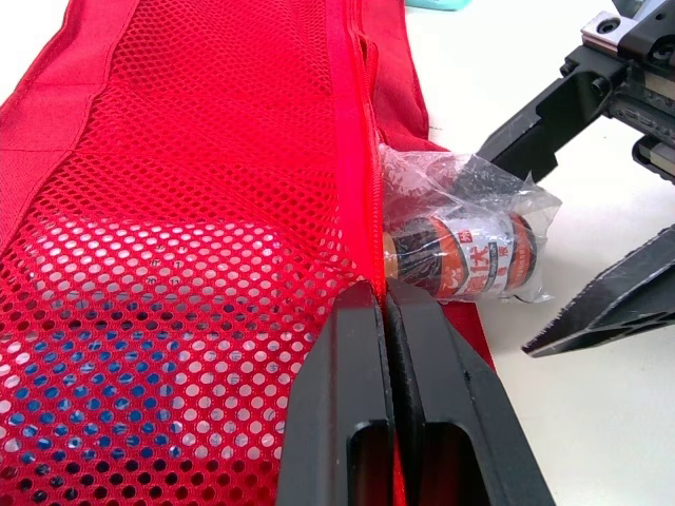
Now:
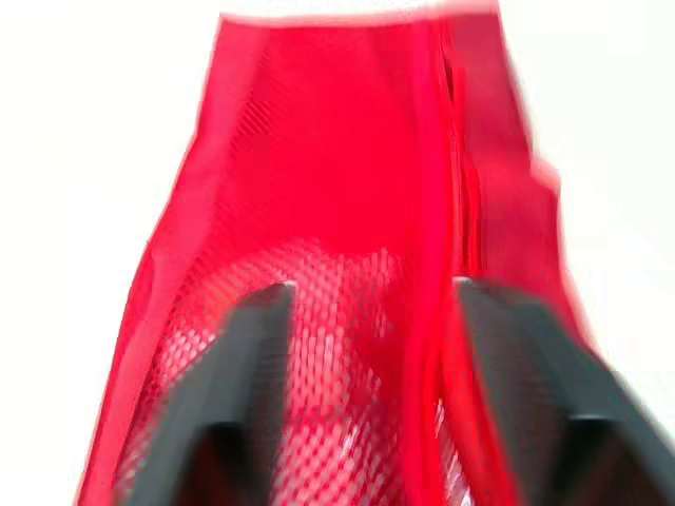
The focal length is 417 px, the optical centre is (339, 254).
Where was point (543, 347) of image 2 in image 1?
on the gripper
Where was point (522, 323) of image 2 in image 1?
on the gripper
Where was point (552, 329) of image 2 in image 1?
on the gripper
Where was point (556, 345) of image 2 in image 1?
on the gripper
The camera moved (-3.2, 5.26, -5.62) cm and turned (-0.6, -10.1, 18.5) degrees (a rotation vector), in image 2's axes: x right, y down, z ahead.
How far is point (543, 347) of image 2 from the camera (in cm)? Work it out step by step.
In image 1: it moves with the camera, so can't triangulate
Depth ≈ 6.8 cm
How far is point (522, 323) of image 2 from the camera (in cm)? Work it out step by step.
In image 1: it moves with the camera, so can't triangulate
Depth ≈ 7.2 cm
